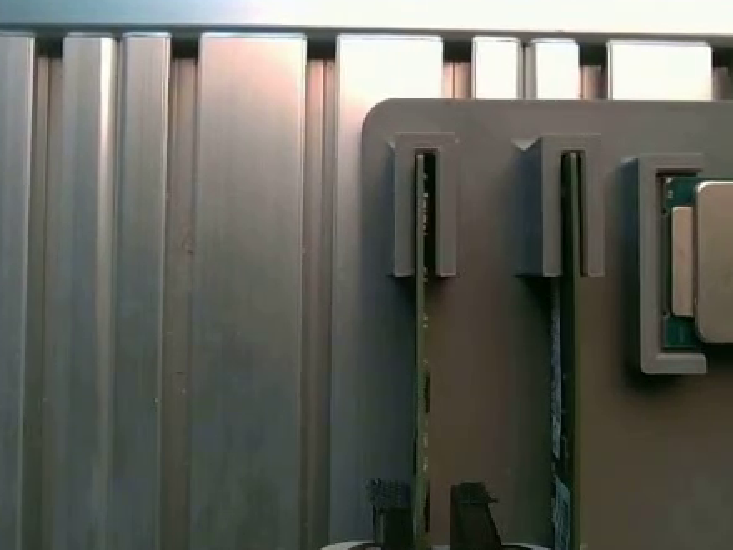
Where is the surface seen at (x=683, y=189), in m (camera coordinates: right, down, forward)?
(0.084, -0.023, 0.168)

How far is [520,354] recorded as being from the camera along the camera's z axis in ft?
0.593

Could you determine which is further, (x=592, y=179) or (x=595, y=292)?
(x=595, y=292)

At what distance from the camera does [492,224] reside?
181mm

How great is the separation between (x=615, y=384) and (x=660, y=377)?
0.013m

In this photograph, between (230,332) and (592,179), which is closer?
(592,179)

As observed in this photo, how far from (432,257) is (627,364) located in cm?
6.5

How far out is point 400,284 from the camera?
0.606ft

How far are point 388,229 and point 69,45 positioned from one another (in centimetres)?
10.8

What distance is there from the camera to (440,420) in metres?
0.182

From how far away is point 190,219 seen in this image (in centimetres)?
19.2

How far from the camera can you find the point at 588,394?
0.588ft

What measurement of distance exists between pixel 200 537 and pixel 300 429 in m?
0.042

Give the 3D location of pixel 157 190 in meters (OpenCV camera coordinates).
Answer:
(-0.060, -0.025, 0.192)

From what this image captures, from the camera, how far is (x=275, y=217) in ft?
0.626

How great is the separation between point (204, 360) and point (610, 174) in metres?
0.127

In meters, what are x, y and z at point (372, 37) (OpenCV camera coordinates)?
(0.002, -0.070, 0.189)

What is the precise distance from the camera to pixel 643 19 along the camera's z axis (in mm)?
187

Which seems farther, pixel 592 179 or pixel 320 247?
pixel 320 247

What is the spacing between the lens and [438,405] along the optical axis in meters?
0.182
